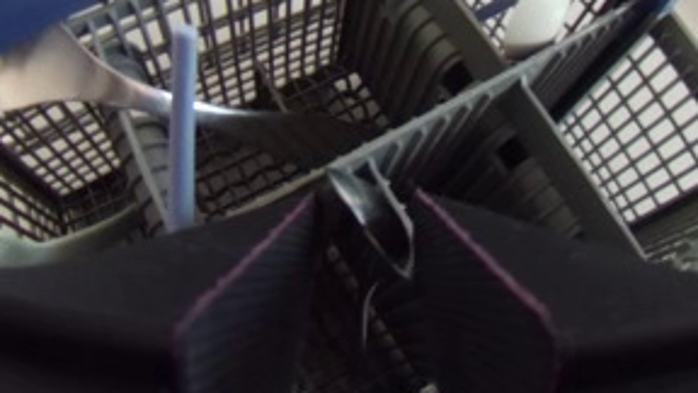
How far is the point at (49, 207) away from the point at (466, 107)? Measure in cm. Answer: Approximately 16.9 centimeters.
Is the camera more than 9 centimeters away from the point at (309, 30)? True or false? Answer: True
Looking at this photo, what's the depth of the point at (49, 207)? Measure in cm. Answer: The depth is 20.3 centimeters.
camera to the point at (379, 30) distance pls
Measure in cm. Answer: Estimated at 18.3 centimeters.
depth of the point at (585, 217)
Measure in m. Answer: 0.149 meters from the camera.
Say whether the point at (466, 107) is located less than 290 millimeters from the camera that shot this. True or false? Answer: True
